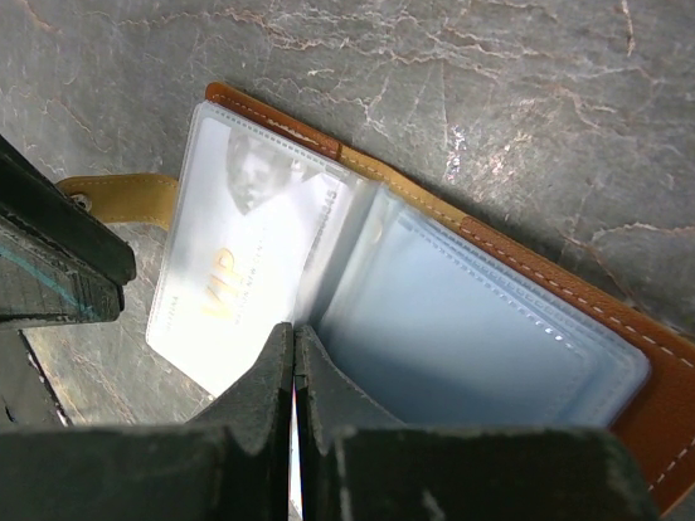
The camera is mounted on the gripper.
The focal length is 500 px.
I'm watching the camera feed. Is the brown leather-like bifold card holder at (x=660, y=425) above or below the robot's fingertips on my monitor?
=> below
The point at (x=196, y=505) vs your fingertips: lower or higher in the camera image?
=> lower
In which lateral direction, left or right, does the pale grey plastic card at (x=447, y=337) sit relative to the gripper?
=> right
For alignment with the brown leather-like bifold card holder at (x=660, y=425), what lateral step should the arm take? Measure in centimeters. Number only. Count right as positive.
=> +7.0
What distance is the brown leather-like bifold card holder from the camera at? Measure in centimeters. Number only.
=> 9.3
